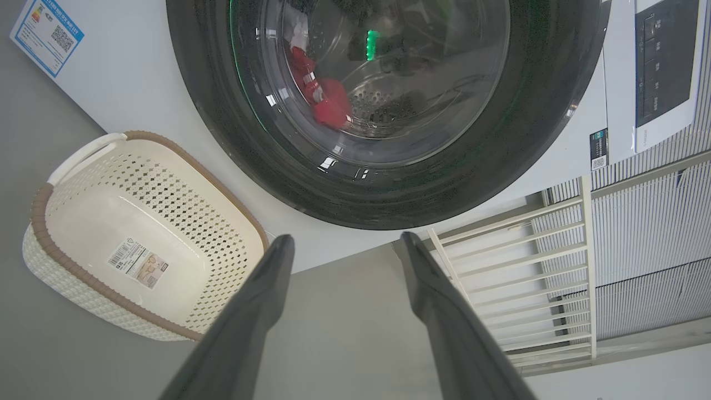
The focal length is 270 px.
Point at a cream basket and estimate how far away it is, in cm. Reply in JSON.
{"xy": [131, 206], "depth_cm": 45.2}
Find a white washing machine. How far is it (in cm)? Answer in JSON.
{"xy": [485, 101], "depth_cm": 37.2}
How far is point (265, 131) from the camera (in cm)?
41.1
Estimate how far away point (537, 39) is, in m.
0.302
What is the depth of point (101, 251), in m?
0.391
